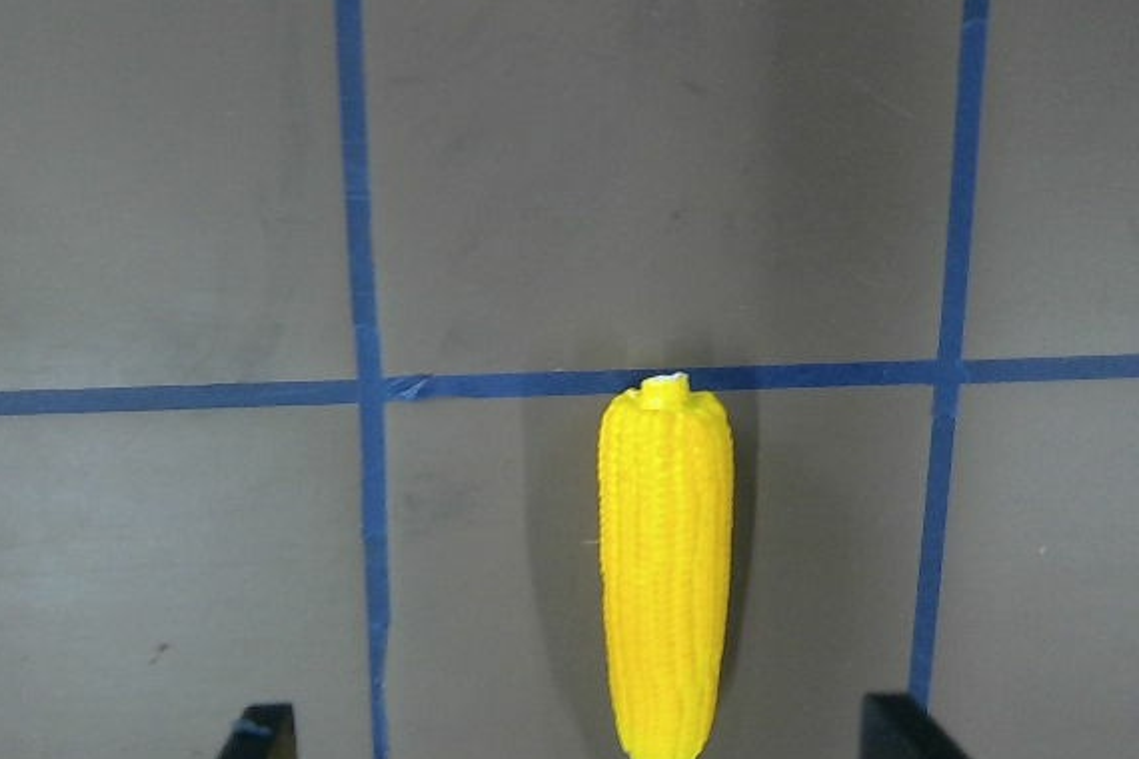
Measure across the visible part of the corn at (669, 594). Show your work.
Physical span ≈ 4.7 cm
Edges: (604, 594), (728, 594)
Span in the image = 728 - 604 = 124 px
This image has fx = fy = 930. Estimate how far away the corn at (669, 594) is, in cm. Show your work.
Depth = focal length * physical span / span in the image = 930 * 4.7 / 124 = 35.2 cm
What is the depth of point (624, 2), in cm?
34.2
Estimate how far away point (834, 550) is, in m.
0.390
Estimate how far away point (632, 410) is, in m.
0.341
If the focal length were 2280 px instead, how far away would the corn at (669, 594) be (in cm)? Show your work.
Depth = focal length * physical span / span in the image = 2280 * 4.7 / 124 = 86.4 cm
